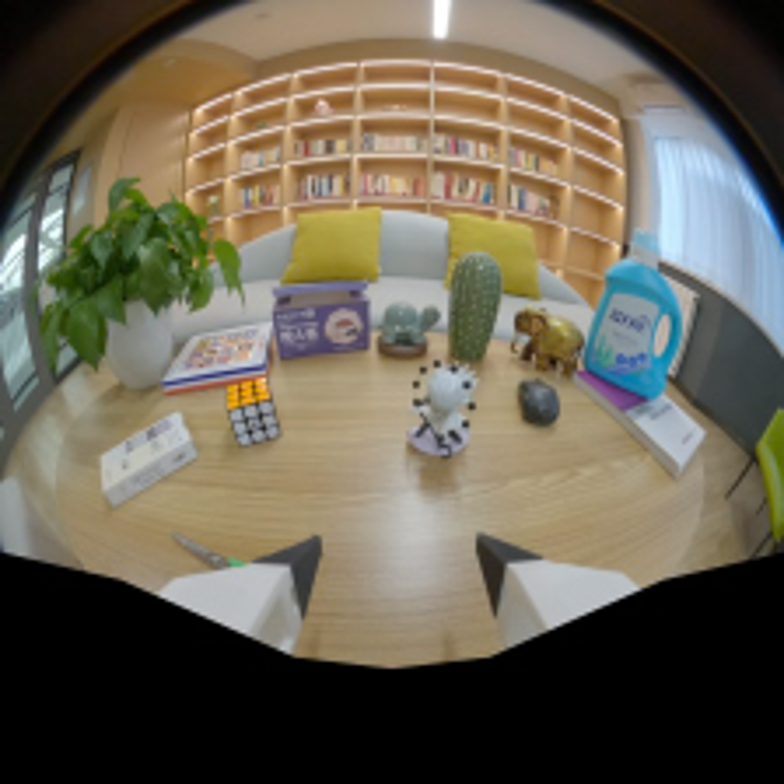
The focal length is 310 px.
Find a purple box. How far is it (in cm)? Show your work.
Location: (320, 323)
Endpoints: (274, 322), (369, 322)
Size in pixels = 369 - 274 = 95 px
Physical size ≈ 15.7 cm
Distance = focal length * physical size / size in pixels = 310 * 15.7 / 95 = 51.2 cm
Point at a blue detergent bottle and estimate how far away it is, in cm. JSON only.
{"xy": [635, 323], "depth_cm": 35.3}
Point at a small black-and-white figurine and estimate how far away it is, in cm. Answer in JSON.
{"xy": [442, 407], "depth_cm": 27.8}
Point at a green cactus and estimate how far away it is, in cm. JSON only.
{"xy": [474, 306], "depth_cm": 44.1}
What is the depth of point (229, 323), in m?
0.88
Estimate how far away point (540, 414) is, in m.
0.35
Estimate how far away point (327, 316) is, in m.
0.48
